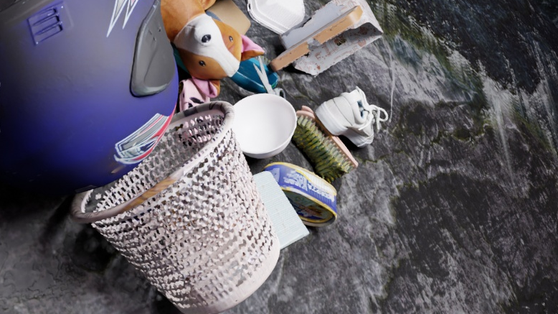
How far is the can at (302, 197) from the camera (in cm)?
106.4
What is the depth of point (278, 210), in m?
0.909
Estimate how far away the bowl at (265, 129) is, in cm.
107.8
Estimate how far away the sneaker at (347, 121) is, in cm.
126.2
